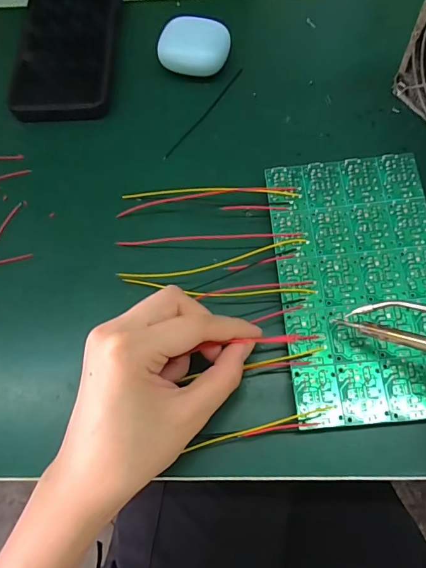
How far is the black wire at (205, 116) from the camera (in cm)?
32.8
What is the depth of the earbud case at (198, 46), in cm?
33.2
